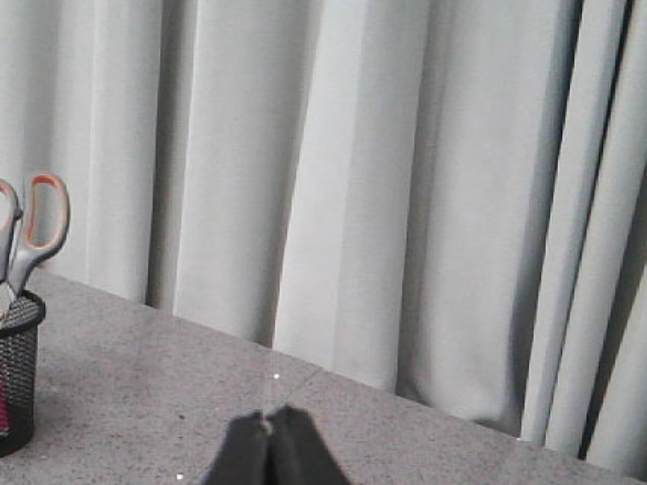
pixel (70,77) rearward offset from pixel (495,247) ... 118 mm
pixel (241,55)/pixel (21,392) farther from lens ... Pixel (241,55)
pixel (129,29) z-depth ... 709 mm
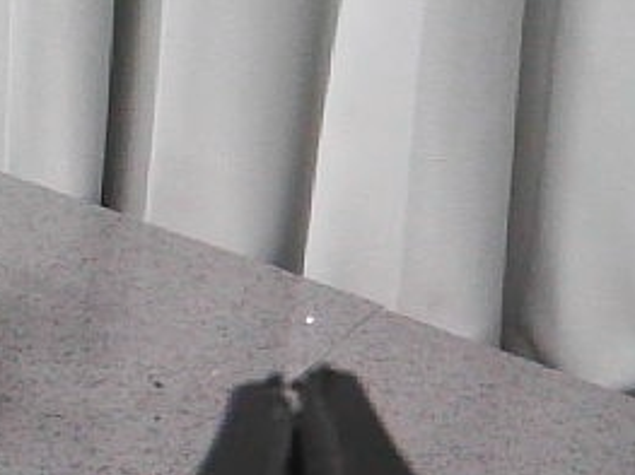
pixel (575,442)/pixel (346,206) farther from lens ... Pixel (346,206)
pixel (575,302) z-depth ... 712 mm
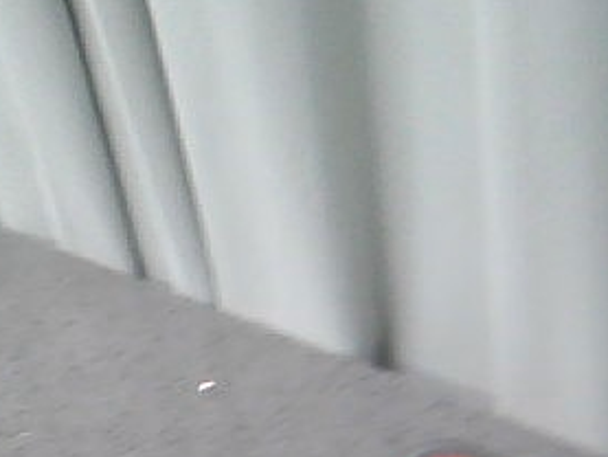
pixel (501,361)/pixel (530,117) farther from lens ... Pixel (501,361)
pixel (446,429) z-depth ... 505 mm
